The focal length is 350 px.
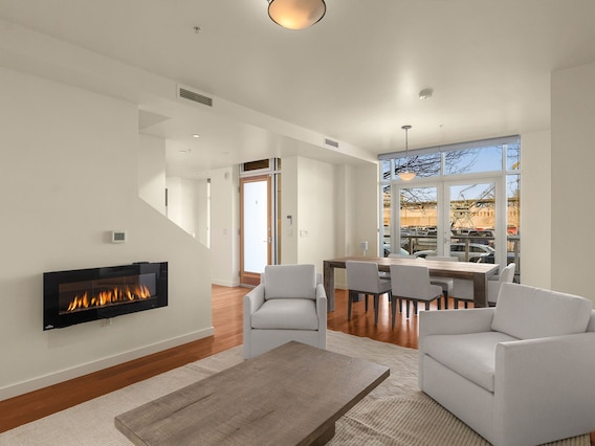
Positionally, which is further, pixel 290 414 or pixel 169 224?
pixel 169 224

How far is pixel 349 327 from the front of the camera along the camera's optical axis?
4.42 metres

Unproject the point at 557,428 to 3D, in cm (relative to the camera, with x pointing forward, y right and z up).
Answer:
(210, 152, -121)

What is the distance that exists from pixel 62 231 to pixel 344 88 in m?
3.04

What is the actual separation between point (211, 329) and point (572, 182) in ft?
13.1

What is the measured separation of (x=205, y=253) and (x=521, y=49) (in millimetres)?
3657

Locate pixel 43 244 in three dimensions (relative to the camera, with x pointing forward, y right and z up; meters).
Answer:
(2.80, -2.11, -0.18)

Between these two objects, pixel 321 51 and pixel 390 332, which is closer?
pixel 321 51

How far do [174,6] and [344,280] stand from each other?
5700 mm

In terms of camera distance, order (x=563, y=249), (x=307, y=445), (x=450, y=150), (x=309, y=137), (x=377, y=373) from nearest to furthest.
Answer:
(x=307, y=445) < (x=377, y=373) < (x=563, y=249) < (x=309, y=137) < (x=450, y=150)

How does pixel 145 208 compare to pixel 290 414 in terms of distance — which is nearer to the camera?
pixel 290 414

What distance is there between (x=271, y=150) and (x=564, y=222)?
12.8 feet

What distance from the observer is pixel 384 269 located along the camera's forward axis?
4656 millimetres

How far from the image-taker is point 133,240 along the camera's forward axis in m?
3.41

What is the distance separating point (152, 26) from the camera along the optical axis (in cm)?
251

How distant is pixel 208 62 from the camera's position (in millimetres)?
3070

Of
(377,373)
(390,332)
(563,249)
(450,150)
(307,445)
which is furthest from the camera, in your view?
(450,150)

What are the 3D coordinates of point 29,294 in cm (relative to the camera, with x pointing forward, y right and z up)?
(273, -216, -58)

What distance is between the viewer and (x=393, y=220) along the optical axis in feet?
23.4

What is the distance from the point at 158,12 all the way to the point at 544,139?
5489 millimetres

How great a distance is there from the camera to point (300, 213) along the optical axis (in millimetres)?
6185

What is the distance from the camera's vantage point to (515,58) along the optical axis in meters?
3.10

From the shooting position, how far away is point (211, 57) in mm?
2982
